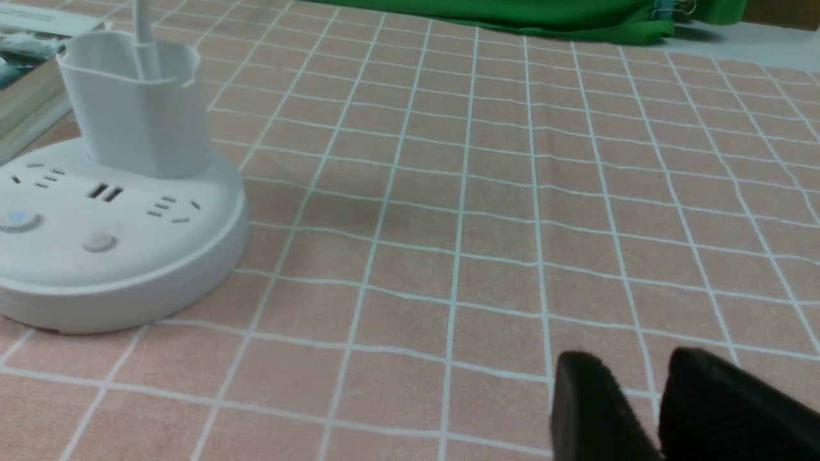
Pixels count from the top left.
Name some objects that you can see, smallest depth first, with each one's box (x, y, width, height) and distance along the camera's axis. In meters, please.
- white plastic device: [0, 0, 249, 334]; 0.283 m
- book: [0, 4, 102, 161]; 0.372 m

